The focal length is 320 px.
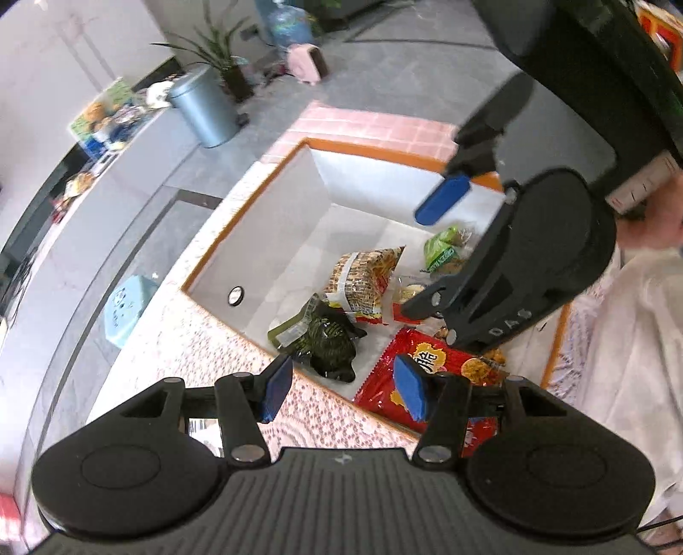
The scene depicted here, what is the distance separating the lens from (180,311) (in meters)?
0.392

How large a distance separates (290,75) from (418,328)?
1973 millimetres

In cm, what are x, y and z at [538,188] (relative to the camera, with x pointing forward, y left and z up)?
(9.1, -6.8, 3.4)

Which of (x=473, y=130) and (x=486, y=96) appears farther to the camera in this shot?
(x=486, y=96)

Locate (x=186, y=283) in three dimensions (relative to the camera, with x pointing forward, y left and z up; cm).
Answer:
(27.1, 14.4, 0.3)

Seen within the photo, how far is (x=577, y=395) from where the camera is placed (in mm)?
220

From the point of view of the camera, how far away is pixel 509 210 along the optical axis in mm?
103

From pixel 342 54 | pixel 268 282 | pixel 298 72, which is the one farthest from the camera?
pixel 342 54

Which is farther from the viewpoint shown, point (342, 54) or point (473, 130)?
point (342, 54)

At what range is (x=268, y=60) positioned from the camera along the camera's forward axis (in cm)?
185.7

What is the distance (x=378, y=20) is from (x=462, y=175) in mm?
2796

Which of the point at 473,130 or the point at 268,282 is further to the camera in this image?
the point at 268,282

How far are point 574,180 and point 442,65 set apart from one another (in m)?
1.722

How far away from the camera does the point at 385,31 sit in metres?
1.754

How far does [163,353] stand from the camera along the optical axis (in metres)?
0.368

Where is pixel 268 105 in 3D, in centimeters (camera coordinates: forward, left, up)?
(151.5, 40.0, 99.3)

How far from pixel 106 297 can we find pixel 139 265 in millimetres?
235

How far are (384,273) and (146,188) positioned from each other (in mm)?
1543

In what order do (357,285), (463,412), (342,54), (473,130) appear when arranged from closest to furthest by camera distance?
(463,412)
(473,130)
(357,285)
(342,54)

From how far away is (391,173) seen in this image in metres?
0.311

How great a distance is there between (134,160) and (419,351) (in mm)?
1580

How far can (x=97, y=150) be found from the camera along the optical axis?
1.182 meters

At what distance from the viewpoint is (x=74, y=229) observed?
1068mm
